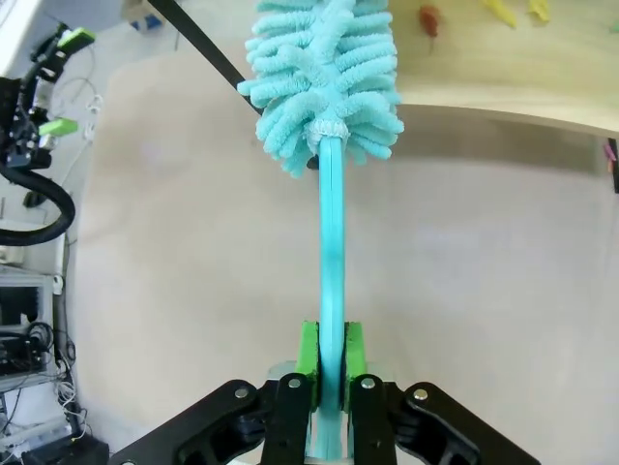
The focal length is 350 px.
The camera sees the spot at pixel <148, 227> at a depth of 18.5 in.
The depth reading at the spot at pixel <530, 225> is 13.6 in.
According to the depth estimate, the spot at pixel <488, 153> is 14.3 in from the camera.
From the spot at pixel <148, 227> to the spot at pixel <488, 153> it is 18.2 in.
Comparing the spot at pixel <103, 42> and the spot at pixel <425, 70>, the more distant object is the spot at pixel <103, 42>.
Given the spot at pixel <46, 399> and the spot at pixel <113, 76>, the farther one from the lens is the spot at pixel <46, 399>.
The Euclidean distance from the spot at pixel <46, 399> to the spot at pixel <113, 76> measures 76.2 in.
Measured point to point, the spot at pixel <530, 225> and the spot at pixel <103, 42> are 98.2 in apart.
